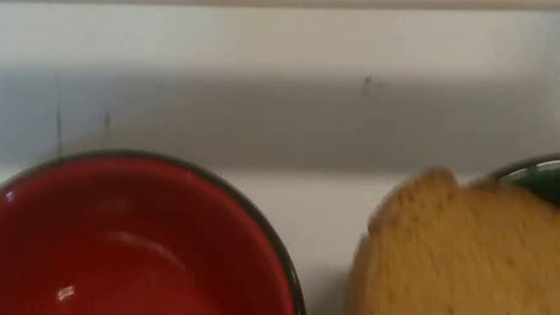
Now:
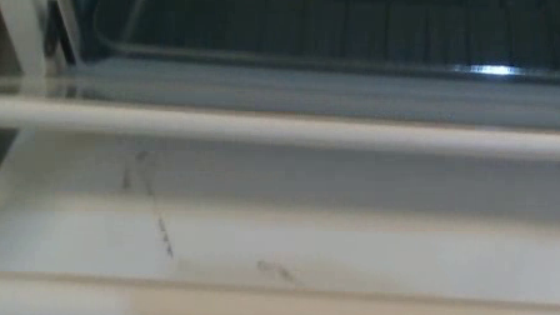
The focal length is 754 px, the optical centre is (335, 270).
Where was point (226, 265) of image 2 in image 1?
out of view
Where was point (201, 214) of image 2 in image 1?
out of view
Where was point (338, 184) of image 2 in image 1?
out of view
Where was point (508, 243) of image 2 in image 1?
out of view
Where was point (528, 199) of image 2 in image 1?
out of view
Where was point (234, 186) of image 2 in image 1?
out of view
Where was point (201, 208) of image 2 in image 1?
out of view
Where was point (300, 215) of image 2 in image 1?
out of view
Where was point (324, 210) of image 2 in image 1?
out of view
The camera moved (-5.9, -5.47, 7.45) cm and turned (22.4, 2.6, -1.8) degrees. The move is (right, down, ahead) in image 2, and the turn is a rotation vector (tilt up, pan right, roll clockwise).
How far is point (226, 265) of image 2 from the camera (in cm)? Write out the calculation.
Same point in image 1: out of view, so can't triangulate
Estimated depth ≈ 38.5 cm
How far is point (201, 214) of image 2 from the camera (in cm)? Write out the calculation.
Same point in image 1: out of view, so can't triangulate
Estimated depth ≈ 40.5 cm
